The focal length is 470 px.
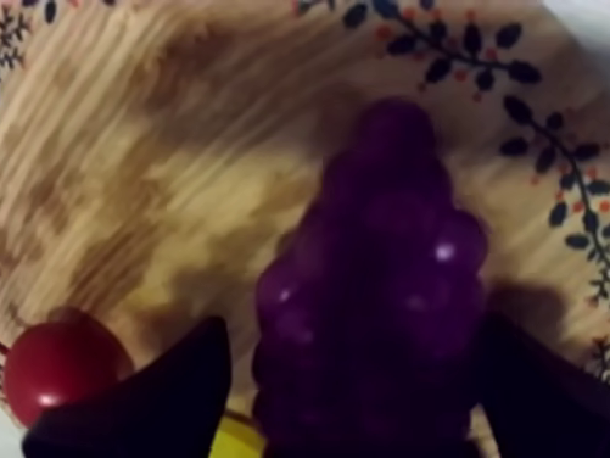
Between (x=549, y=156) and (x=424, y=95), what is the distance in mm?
39

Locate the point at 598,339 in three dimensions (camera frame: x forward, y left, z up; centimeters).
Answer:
(13.3, -9.8, -3.7)

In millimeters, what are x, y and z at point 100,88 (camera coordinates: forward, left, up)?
(140, 68, 46)

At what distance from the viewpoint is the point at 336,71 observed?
0.405 feet

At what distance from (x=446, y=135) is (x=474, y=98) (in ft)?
0.043

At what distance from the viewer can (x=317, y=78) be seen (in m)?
0.126

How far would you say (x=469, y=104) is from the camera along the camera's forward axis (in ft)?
0.383

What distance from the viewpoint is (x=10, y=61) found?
139 millimetres

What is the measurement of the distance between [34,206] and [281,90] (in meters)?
0.113

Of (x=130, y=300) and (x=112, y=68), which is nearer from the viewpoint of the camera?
(x=112, y=68)

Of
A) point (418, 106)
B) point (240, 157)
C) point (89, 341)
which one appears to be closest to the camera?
point (418, 106)

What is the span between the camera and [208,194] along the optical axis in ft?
0.496

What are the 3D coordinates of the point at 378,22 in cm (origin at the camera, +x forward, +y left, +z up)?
(11.4, -1.8, 5.4)

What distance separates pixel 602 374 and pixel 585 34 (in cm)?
11.5

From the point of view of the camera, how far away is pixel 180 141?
0.476 ft

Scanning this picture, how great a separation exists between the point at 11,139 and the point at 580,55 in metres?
0.193

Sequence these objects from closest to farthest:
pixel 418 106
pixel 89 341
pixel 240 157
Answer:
pixel 418 106, pixel 240 157, pixel 89 341

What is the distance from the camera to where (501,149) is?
119 mm

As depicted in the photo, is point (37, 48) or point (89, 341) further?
point (89, 341)

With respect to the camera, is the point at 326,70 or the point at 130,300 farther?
the point at 130,300

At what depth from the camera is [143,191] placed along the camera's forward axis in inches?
6.13

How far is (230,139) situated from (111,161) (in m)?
0.046

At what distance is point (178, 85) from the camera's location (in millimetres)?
136
